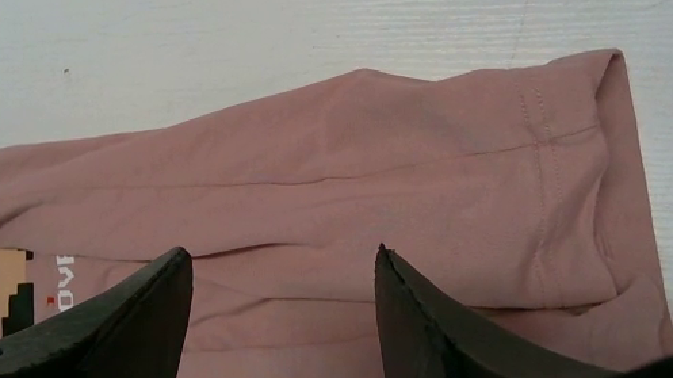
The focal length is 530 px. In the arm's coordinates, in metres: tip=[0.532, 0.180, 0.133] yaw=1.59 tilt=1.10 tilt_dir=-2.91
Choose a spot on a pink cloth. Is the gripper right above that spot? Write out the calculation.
Pink cloth: at (501, 178)
Where the gripper would land: (380, 274)
Offset right in the image: about 0.057 m
Offset up in the image: about 0.038 m
Image right, in the arm's axes = (cos(yaw), sin(yaw)) = (cos(1.59), sin(1.59)) = (-0.019, 1.000)
Image up, in the arm's axes = (-sin(yaw), cos(yaw)) = (-1.000, -0.019)
Move = offset right * image right + offset up * image up = 0.057 * (-0.019, 1.000) + 0.038 * (-1.000, -0.019) = (-0.039, 0.056) m
Goal = tip + move = (0.532, 0.180) + (-0.039, 0.056) = (0.493, 0.236) m
Distance to move = sqrt((-0.039)^2 + 0.056^2) = 0.068 m
Lined up (within 0.02 m)? 0.068 >= 0.02, so no
